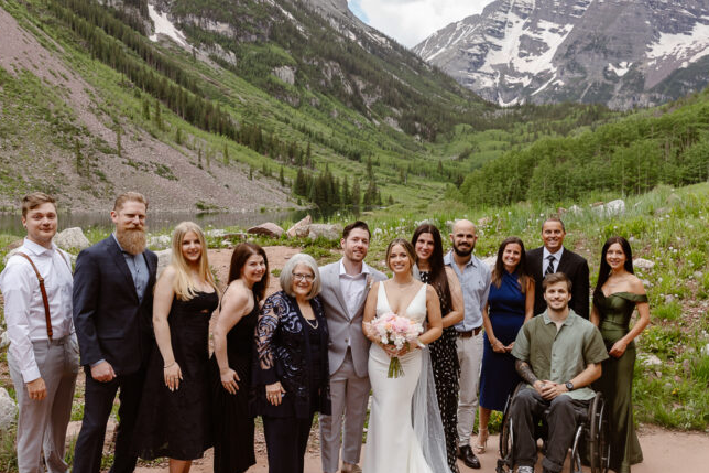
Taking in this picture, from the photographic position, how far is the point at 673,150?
6035 centimetres

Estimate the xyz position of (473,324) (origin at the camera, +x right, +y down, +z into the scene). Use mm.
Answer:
(1305, 978, 6057)

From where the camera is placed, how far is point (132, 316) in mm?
4355

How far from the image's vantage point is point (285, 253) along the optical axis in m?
16.5

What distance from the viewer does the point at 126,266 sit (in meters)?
4.38

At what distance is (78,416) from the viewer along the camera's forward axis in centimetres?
649

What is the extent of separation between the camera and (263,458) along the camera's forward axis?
19.5ft

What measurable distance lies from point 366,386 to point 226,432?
4.59 ft

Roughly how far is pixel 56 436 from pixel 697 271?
10.7m

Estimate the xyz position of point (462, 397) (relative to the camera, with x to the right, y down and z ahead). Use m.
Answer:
(1.21, 1.82, 6.16)

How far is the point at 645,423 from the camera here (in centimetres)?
696

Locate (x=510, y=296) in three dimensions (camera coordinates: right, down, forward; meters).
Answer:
(1.73, 0.67, 6.17)

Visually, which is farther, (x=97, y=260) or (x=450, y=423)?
(x=450, y=423)

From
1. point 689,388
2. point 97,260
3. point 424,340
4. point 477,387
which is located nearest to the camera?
point 97,260

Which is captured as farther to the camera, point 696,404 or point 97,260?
point 696,404

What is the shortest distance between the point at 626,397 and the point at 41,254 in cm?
565

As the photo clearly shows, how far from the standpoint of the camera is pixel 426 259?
5.69 metres

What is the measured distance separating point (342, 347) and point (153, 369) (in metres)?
1.73

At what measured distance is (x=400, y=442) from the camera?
16.8ft

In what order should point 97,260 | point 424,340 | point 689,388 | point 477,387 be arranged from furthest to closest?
point 689,388
point 477,387
point 424,340
point 97,260

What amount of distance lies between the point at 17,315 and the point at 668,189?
59.5 feet

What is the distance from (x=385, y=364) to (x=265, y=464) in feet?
5.92

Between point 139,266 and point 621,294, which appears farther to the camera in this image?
point 621,294
